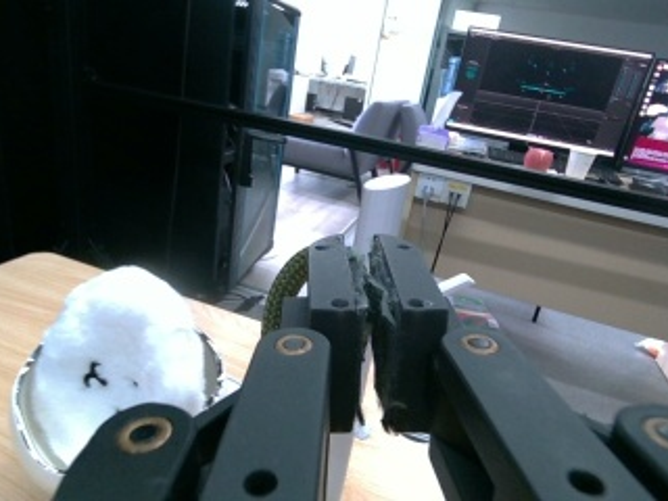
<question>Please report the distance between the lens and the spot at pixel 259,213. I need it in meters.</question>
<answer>1.94</answer>
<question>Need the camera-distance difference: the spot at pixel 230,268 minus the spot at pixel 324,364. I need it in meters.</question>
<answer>1.65</answer>
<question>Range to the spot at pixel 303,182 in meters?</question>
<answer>3.80</answer>
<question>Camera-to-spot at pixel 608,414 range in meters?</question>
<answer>1.58</answer>
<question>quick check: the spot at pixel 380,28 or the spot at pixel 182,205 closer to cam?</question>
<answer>spot at pixel 182,205</answer>
